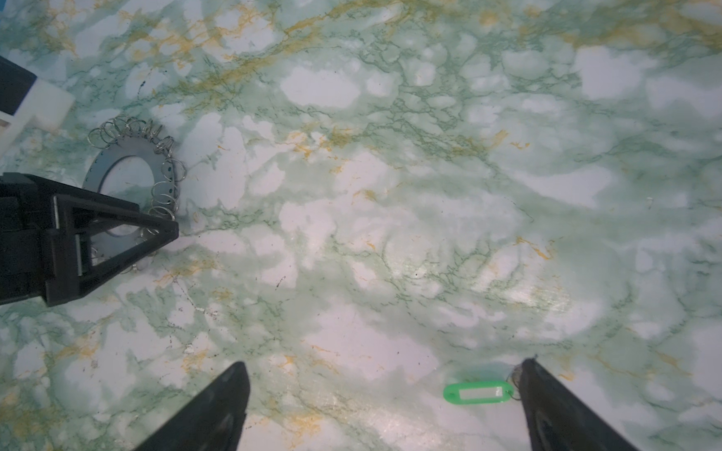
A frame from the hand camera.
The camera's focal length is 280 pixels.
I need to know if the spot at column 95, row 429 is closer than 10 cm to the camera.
No.

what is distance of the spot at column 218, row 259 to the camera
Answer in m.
The range from the camera to the spot at column 218, row 259 is 0.272 m.

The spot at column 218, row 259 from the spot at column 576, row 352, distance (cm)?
Measured point to point, the spot at column 218, row 259 and the spot at column 576, row 352 are 30.2 cm apart.

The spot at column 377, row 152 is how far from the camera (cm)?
The camera is separated from the spot at column 377, row 152 by 24.3 cm.

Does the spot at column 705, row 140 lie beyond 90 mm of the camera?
Yes.

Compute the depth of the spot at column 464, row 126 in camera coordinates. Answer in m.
The spot at column 464, row 126 sits 0.225 m from the camera.

